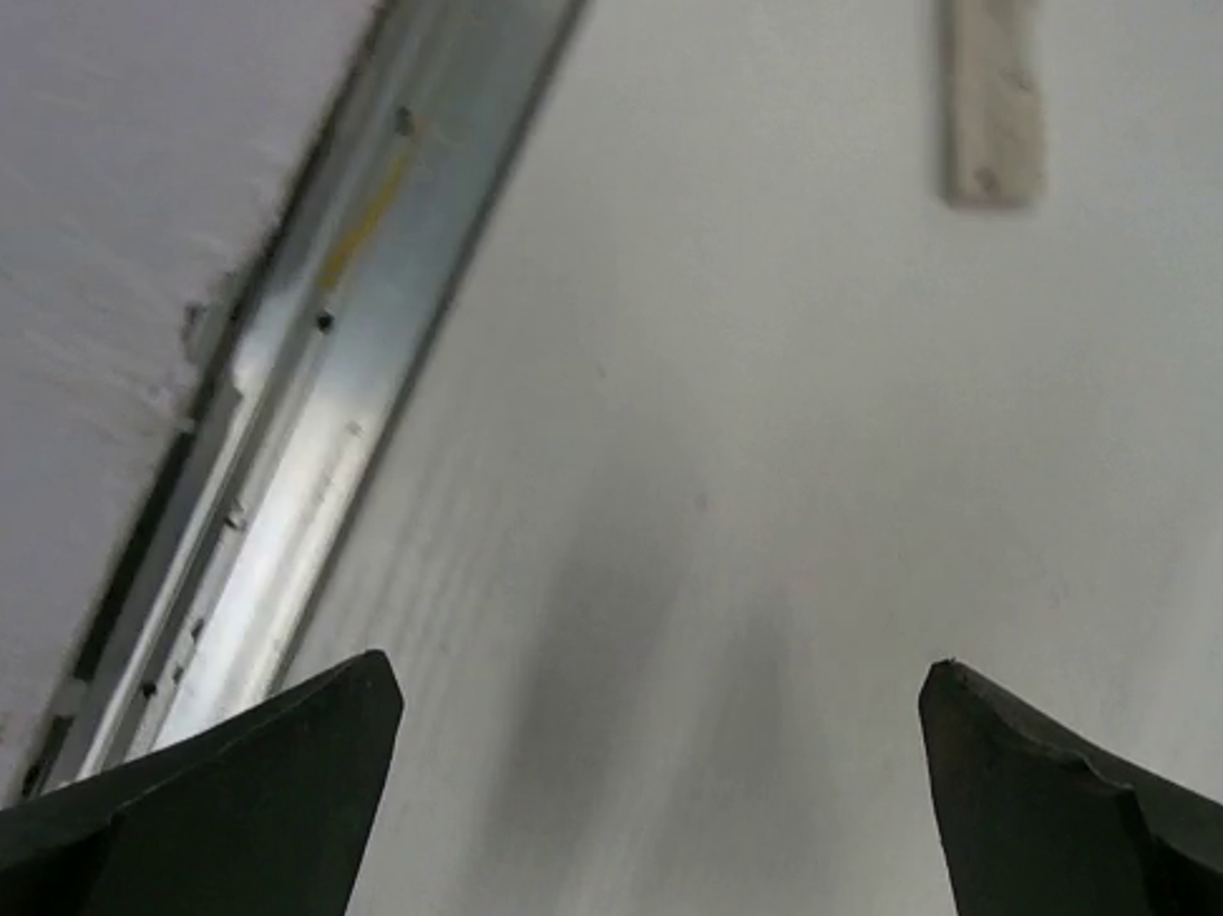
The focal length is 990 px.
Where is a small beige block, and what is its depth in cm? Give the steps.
Pixel: (992, 86)
Edges: (936, 88), (1037, 85)
Apparent span = √((1037 − 936)² + (88 − 85)²) = 101 px
Physical span ≈ 2.4 cm
Depth = focal length × physical span ÷ apparent span = 990 × 2.4 ÷ 101 = 23.5 cm
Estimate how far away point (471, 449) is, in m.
0.22
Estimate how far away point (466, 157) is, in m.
0.23
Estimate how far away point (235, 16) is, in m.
0.22
